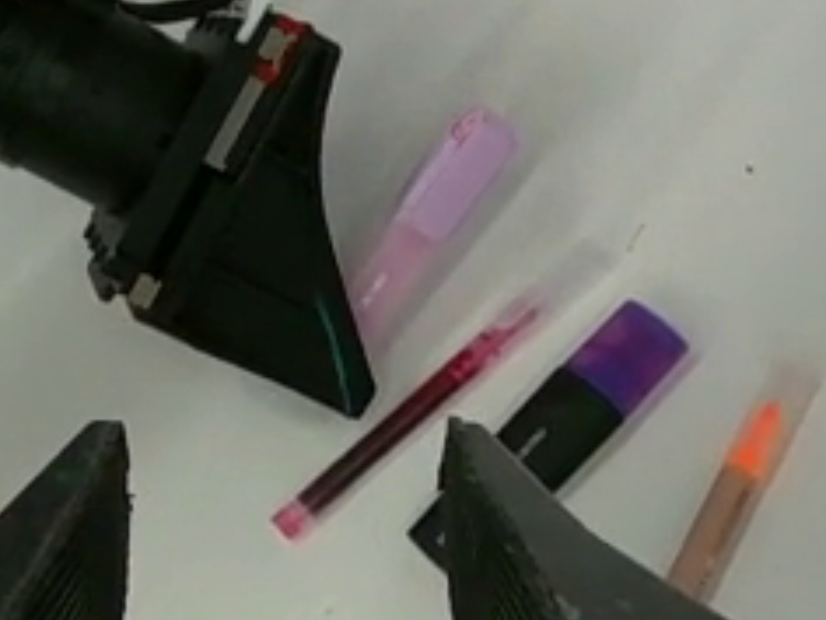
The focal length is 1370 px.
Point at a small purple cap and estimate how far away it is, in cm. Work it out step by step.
Pixel: (635, 352)
Endpoints: (597, 390), (661, 320)
Size in the image = sqrt((661 - 597)^2 + (390 - 320)^2) = 95 px
True size: about 3.1 cm
Depth = focal length * true size / size in the image = 1370 * 3.1 / 95 = 44.7 cm
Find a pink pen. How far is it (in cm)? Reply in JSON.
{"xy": [470, 152], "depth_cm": 49.0}
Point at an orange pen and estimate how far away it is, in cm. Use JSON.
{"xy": [750, 460], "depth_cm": 40.8}
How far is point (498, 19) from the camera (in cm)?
52.9
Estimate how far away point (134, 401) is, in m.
0.48
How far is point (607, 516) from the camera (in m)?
0.42
